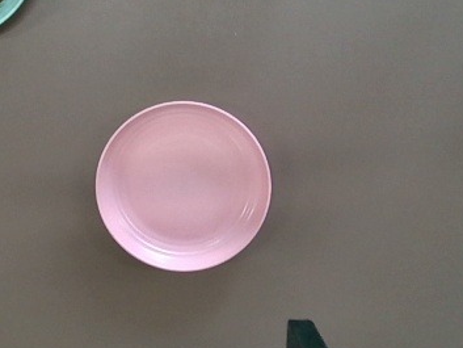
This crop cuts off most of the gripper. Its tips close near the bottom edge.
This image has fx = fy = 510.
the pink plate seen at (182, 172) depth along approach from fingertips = 43.0 centimeters
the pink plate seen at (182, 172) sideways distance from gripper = 2.4 centimeters right
